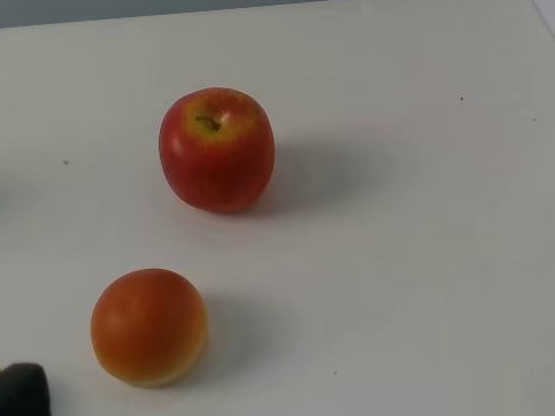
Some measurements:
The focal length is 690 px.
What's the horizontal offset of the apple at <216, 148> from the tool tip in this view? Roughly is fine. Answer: 6 cm left.
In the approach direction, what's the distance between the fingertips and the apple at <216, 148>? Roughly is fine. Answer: ~33 cm.
